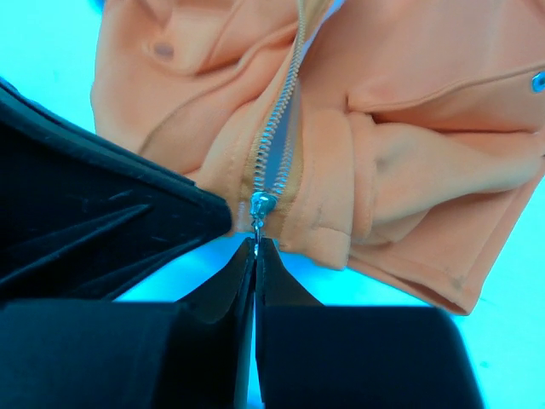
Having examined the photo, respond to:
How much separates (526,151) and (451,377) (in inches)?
11.49

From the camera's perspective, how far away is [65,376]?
31 millimetres

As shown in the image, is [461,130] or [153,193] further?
[461,130]

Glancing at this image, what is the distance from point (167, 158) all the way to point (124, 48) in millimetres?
141

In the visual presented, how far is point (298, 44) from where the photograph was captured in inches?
5.79

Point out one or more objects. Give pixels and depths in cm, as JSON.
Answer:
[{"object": "slider", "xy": [261, 204], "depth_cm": 13.6}]

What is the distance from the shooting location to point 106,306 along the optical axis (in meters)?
0.035

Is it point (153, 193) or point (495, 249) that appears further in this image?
point (495, 249)

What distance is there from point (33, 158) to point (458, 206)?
28.8cm

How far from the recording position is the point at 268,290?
0.088 meters

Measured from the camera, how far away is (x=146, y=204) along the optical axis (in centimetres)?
11.0

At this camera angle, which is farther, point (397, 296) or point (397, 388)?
point (397, 296)

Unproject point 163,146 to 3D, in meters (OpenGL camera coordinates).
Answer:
(-0.060, 0.034, -0.181)

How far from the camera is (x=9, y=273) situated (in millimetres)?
89

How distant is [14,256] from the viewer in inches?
3.57

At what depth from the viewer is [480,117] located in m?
0.251

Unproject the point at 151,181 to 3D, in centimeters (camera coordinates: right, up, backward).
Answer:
(-4.0, 0.9, -10.8)
